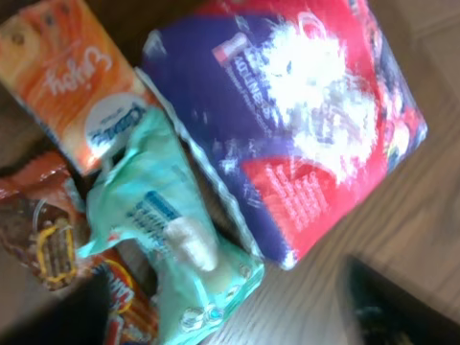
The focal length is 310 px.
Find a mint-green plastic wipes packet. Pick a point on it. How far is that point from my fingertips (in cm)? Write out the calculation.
Where the fingertips would meet: at (220, 285), depth ~ 9.5 cm
Mint-green plastic wipes packet: at (146, 207), depth ~ 15.1 cm
Forward = object depth - fingertip depth = 15.1 - 9.5 = 5.6 cm
Right of the fingertips ~ -3.6 cm
Down from the fingertips ~ -1.7 cm
Distance = sqrt(forward**2 + right**2 + down**2) = sqrt(5.6**2 + (-3.6)**2 + (-1.7)**2) = 6.9 cm
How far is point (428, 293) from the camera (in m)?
0.272
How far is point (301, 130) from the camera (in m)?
0.149
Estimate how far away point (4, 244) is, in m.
0.149
